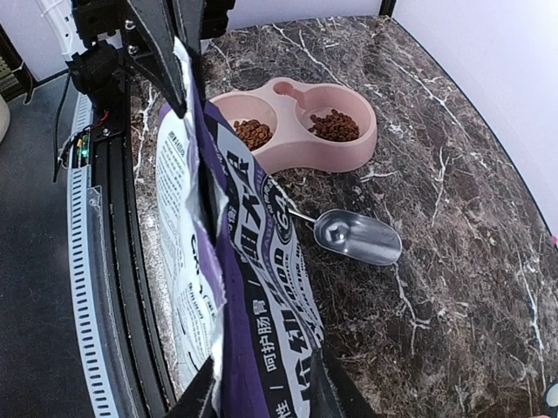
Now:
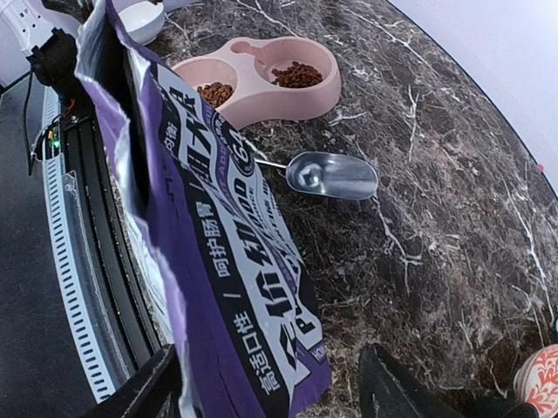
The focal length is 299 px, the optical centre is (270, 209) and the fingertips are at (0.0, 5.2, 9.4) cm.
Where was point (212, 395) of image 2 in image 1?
out of view
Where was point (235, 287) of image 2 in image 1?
[280, 379]
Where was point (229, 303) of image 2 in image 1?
[274, 394]
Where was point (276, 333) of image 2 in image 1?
[307, 414]
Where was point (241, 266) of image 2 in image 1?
[285, 358]
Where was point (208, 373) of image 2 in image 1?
out of view
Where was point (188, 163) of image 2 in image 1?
[241, 244]
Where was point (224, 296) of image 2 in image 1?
[270, 389]
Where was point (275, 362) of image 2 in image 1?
out of view
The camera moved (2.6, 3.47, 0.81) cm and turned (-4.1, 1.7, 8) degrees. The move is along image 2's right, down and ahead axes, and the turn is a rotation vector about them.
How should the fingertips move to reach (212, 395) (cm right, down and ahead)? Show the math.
In image 1: out of view, so can't triangulate
Depth: about 7.9 cm
Right of the camera: about -1.8 cm
Down from the camera: about 5.8 cm
Offset = (right, down, depth) - fingertips = (-1.8, 5.8, 7.9) - (0.0, 5.2, 9.4) = (-1.8, 0.6, -1.5) cm
If I closed now, would that point be between the fingertips? yes
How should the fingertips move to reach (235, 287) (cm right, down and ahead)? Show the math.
In image 1: (280, 379)
Lens distortion: too large to triangulate
Depth: about 12.1 cm
Right of the camera = (x - centre x) * depth / focal length = (235 - 270) * 12.1 / 299 = -1.4 cm
Down from the camera = (y - centre y) * depth / focal length = (287 - 209) * 12.1 / 299 = 3.2 cm
Offset = (right, down, depth) - fingertips = (-1.4, 3.2, 12.1) - (0.0, 5.2, 9.4) = (-1.4, -2.0, 2.7) cm
If I closed now, would that point be between the fingertips? no
